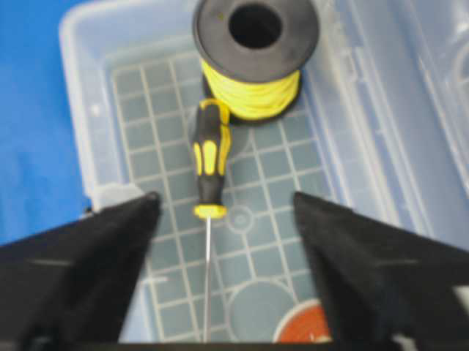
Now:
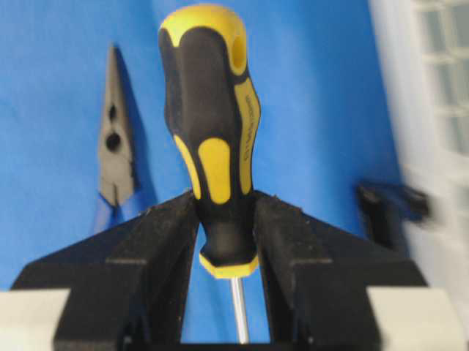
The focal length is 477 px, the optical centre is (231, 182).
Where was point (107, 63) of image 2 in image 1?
out of view
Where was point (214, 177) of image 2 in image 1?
moved
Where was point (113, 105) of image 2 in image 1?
out of view
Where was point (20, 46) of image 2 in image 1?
out of view
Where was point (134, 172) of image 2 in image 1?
out of view
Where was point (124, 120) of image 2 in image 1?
out of view
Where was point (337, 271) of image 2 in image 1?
on the gripper
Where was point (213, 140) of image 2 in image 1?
moved
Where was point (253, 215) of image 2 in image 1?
moved
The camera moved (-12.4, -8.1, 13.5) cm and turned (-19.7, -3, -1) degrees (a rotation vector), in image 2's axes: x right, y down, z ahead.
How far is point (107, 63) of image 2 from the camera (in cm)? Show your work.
Match in image 1: out of view, so can't triangulate
Depth by eye ≈ 24.2 cm
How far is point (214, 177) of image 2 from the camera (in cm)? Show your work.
Match in image 1: it moved, so can't triangulate
Depth by eye ≈ 12.9 cm
